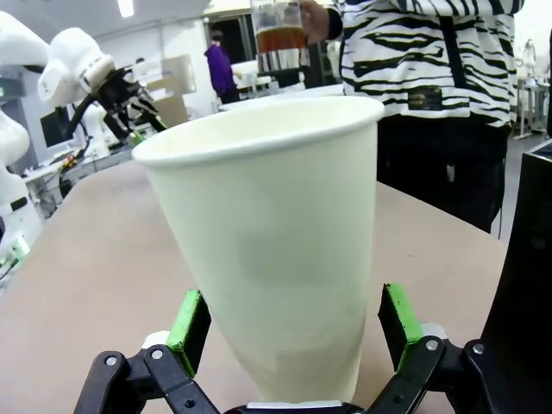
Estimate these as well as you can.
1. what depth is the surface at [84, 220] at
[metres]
Approximately 0.534 metres.
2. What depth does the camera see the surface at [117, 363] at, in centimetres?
Approximately 8.4 centimetres.
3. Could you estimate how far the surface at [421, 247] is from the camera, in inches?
Approximately 11.2 inches.
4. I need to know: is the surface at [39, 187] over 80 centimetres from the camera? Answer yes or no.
Yes.
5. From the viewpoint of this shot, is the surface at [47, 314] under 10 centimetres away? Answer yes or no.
No.
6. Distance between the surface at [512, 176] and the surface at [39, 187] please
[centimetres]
Approximately 403.7 centimetres.
